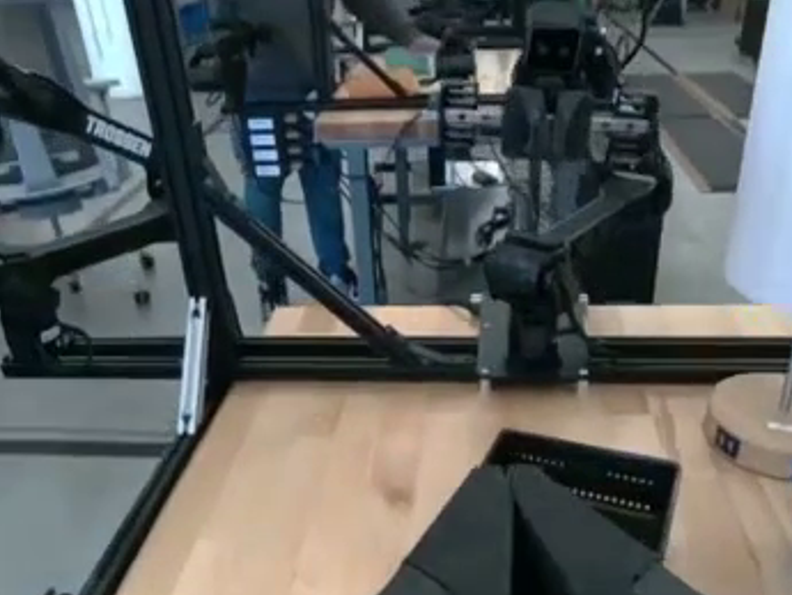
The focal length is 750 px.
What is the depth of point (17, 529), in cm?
194.2
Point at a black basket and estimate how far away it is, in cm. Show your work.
Location: (623, 481)
Edges: (523, 432), (671, 511)
Size in pixels = sqrt((671 - 523)**2 + (511 - 432)**2) = 168 px
Physical size ~ 14.1 cm
Distance from the camera = focal length * physical size / size in pixels = 750 * 14.1 / 168 = 62.9 cm
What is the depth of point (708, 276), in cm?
282.0
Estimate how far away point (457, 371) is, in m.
0.86
